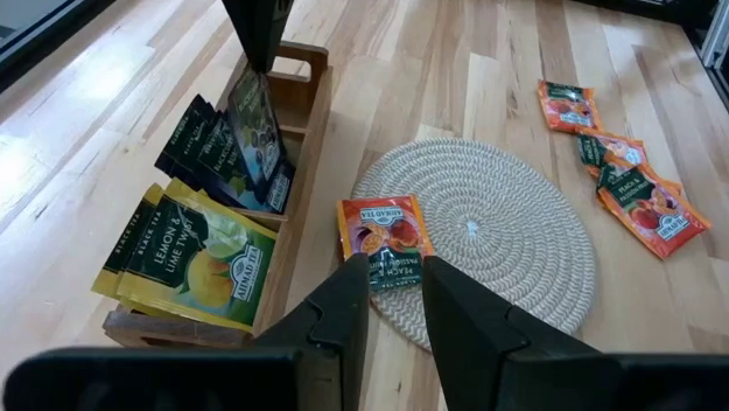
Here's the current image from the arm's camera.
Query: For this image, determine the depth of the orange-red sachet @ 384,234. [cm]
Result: roughly 28.0 centimetres
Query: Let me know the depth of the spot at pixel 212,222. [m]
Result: roughly 0.216 metres
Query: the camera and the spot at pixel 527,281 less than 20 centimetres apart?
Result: no
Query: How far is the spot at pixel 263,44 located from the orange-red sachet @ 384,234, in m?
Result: roughly 0.149 metres
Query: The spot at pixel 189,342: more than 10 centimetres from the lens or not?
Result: yes
